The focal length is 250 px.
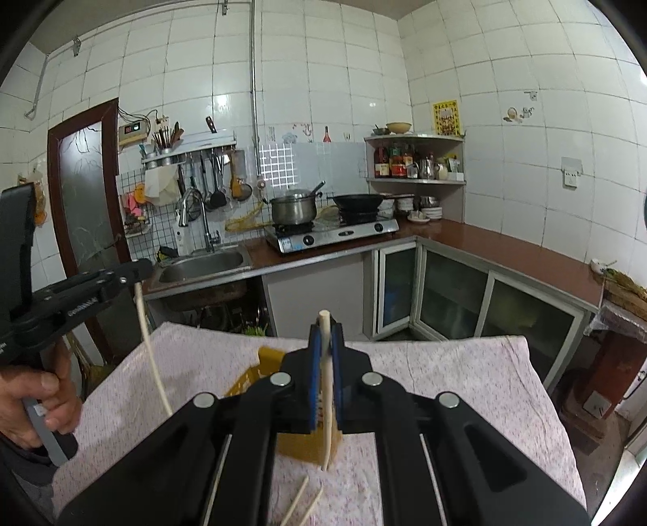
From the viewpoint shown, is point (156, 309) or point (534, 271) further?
point (156, 309)

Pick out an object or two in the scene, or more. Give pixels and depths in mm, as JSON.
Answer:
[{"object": "yellow holder", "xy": [267, 364], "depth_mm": 343}]

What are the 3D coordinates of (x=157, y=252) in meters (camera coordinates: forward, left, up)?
(1.339, 1.072, 0.087)

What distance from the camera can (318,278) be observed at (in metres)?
1.270

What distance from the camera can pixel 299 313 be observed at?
1.274 meters

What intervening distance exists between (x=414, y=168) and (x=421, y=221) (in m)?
0.392

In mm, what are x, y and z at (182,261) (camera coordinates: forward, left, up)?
(1247, 800, 26)

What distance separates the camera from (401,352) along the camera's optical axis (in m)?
0.530

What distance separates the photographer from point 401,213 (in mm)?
1874

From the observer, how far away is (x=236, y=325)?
4.938 ft

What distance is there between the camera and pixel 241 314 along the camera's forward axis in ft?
5.093

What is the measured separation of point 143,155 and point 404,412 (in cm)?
164.3

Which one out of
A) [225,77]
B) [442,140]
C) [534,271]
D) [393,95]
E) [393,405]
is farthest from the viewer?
[393,95]

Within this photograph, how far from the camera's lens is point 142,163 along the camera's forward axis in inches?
44.39

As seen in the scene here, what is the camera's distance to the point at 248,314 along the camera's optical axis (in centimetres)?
153.3

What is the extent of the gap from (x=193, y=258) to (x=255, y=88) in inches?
44.62

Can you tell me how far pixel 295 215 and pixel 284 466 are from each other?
44.12 inches

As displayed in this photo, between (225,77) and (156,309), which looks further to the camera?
(225,77)
